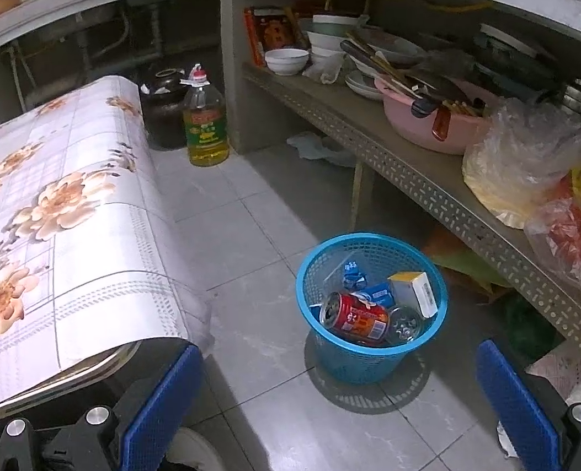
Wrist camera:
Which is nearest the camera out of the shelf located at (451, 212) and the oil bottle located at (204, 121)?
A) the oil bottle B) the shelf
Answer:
B
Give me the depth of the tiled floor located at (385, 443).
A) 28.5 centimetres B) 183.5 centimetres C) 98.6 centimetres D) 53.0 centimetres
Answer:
D
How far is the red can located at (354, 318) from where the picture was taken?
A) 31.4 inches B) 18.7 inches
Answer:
B
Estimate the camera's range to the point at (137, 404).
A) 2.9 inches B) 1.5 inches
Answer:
A
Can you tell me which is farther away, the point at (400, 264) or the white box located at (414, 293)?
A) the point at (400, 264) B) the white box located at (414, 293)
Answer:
A
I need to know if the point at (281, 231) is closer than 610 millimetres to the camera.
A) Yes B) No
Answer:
B
